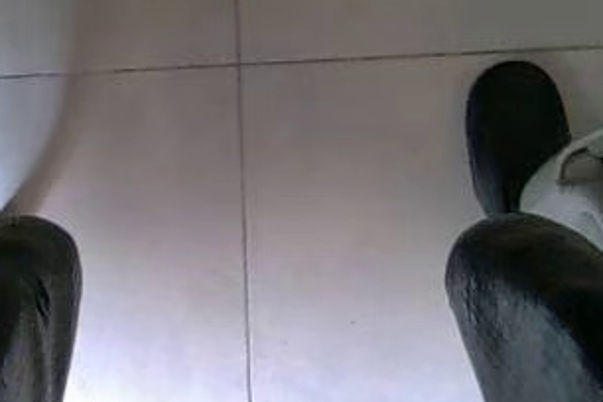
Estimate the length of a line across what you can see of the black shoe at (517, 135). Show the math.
Physical span: about 7.0 cm
Edge pixels: (468, 143), (568, 128)
Apparent span = sqrt((568 - 468)^2 + (143 - 128)^2) = 101 px
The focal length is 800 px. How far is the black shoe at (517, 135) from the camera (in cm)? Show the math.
Depth = focal length * physical span / apparent span = 800 * 7.0 / 101 = 55.4 cm
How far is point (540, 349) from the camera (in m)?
0.078
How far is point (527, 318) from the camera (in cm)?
8.1
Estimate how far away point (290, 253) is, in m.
0.685
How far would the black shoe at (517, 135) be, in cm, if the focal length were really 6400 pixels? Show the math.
Depth = focal length * physical span / apparent span = 6400 * 7.0 / 101 = 443.6 cm
